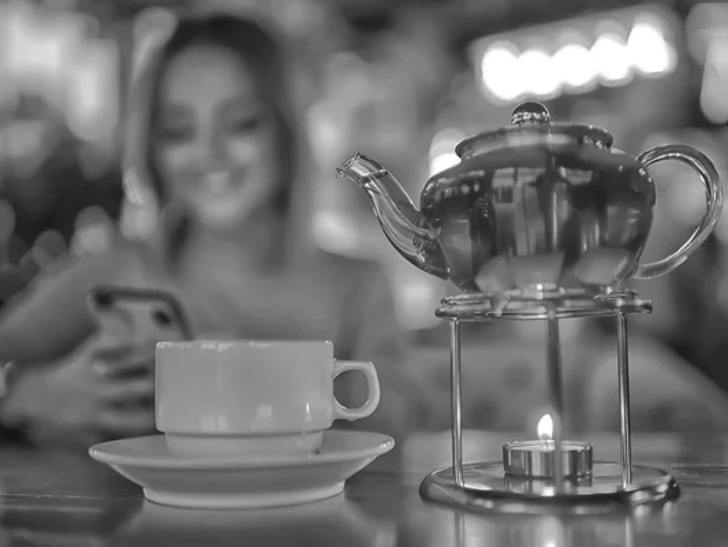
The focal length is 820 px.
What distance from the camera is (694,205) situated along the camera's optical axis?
2348 mm

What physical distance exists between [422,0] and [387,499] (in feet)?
7.21

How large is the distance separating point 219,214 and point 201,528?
1.73 meters

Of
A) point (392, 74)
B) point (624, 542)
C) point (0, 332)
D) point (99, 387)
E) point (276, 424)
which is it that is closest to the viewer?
point (624, 542)

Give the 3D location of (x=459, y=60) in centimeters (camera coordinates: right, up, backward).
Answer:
(28, 63, -242)

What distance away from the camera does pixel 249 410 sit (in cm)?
39

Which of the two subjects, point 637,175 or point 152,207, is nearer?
point 637,175

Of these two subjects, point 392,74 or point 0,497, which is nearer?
point 0,497

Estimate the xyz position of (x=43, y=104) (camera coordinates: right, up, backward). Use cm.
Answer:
(-92, 48, -233)

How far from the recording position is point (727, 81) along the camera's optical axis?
8.00 feet

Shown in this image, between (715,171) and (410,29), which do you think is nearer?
(715,171)

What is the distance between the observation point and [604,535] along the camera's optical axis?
331mm

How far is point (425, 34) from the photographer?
7.95 ft

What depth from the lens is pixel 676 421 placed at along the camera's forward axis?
198 cm

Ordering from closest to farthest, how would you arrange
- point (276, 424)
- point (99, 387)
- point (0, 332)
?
point (276, 424)
point (99, 387)
point (0, 332)

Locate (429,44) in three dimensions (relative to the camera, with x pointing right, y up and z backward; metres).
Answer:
(0.19, 0.67, -2.40)

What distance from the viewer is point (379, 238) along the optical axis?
219cm

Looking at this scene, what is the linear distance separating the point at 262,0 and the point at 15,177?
879 mm

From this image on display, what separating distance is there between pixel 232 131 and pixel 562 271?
1572 mm

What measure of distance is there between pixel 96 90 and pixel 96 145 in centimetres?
18

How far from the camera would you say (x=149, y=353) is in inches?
50.6

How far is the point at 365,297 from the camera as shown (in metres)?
1.99

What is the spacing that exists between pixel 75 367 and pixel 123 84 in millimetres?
1036
